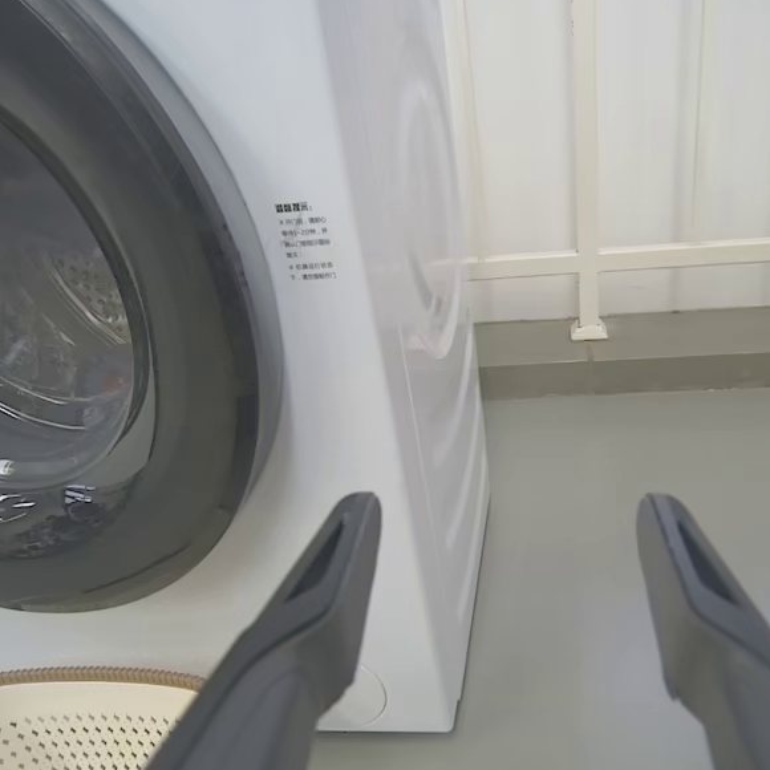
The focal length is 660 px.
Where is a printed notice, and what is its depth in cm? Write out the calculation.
Location: (308, 246)
Opposite edges: (300, 202), (312, 281)
Apparent size = √((312 − 300)² + (281 − 202)²) = 80 px
Real size ≈ 4.5 cm
Distance = focal length × real size / apparent size = 660 × 4.5 / 80 = 37.1 cm
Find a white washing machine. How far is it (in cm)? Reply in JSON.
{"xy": [55, 319], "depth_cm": 45.4}
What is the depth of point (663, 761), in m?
0.562
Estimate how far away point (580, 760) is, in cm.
57.2
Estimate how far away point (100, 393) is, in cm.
47.2
